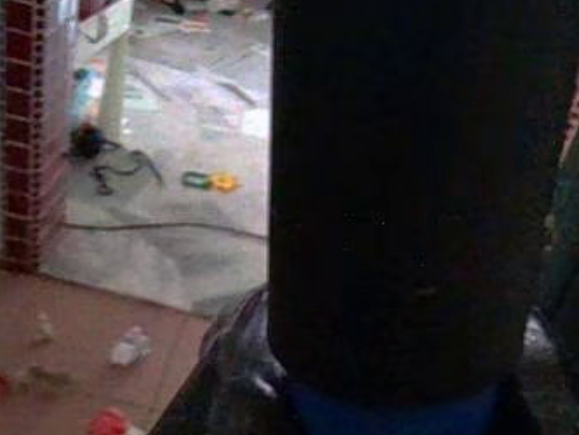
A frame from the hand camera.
Is point (44, 336) out past 80 inches from the camera?
Answer: no
point (167, 421) further than 2 inches from cam
Answer: yes
Does the camera see point (381, 408) from a shorter distance than point (73, 385)?
Answer: yes
point (386, 404) further from lens than point (80, 395)
Answer: no
what depth is point (442, 434) at
Answer: roughly 2.5 inches
Report the point-to-point distance between point (381, 408) and point (73, 385).
Answer: roughly 45.6 inches
